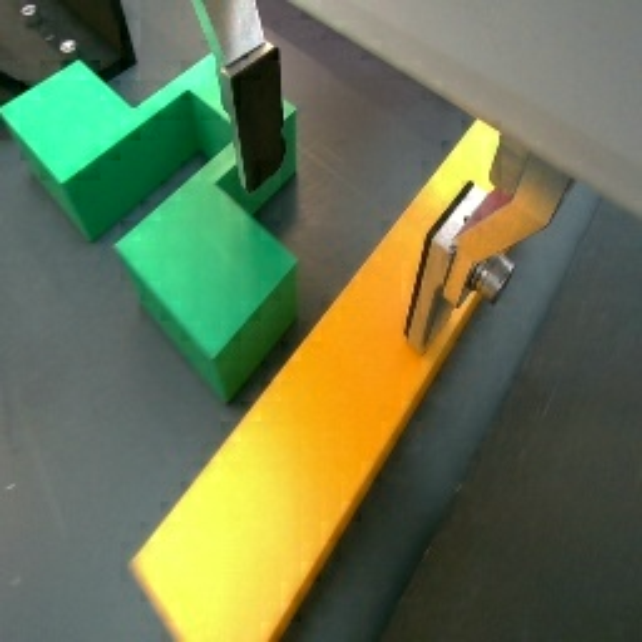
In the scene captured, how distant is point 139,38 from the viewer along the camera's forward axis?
0.902ft

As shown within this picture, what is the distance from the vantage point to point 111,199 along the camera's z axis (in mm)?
194

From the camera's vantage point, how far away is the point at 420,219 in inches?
6.18

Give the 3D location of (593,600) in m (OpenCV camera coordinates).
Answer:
(0.069, 0.052, 0.095)

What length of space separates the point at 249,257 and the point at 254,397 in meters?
0.044

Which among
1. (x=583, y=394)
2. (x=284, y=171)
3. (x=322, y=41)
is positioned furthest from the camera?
(x=322, y=41)

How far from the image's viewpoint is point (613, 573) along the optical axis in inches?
3.80

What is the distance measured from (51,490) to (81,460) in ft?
0.040

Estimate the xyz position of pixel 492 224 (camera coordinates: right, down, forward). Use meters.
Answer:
(0.040, -0.016, 0.088)

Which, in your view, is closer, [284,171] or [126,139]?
[126,139]

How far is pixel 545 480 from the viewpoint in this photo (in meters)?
0.122

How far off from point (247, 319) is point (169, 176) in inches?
4.28

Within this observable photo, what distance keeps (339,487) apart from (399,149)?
0.168 m

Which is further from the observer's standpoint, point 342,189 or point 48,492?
point 342,189

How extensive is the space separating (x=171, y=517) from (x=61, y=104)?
17.4 centimetres

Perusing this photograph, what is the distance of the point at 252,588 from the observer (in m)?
0.101

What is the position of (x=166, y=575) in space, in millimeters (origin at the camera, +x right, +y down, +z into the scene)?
(-39, 50, 102)

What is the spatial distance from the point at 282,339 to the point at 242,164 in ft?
0.192

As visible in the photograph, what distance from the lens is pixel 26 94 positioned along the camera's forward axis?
0.197 metres

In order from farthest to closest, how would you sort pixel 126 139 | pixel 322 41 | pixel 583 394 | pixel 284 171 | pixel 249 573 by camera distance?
1. pixel 322 41
2. pixel 284 171
3. pixel 126 139
4. pixel 583 394
5. pixel 249 573

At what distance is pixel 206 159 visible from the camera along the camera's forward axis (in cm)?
22.3

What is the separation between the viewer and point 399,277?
14.5cm

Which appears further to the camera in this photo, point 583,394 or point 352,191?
point 352,191
